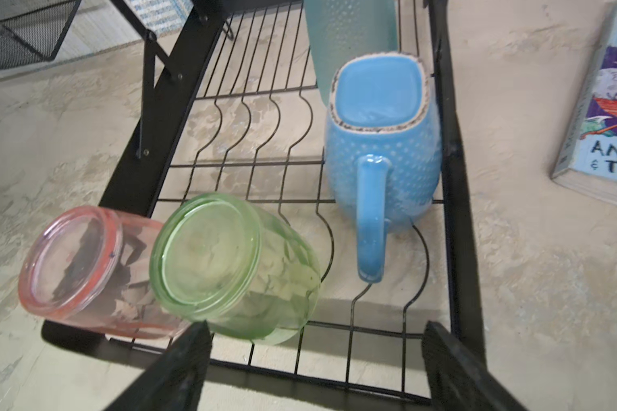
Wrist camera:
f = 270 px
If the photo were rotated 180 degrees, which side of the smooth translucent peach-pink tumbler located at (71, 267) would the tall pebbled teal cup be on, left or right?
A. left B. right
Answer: A
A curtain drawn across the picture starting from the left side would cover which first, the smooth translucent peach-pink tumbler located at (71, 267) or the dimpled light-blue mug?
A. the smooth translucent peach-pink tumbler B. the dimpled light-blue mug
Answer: A
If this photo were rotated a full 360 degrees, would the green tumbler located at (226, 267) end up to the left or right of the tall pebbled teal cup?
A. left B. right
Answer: A
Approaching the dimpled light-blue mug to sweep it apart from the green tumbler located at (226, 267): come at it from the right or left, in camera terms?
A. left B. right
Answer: A
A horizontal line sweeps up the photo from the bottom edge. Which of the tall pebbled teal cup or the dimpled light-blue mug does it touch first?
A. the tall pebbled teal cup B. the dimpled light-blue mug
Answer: B
